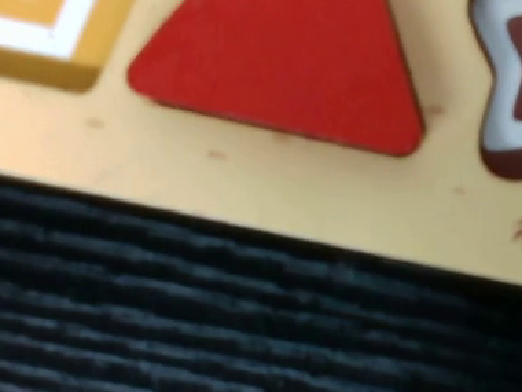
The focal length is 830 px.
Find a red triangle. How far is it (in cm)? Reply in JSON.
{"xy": [274, 62], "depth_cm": 9.9}
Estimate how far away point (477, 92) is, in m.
0.103
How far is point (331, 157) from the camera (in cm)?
10.6
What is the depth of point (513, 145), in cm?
10.5
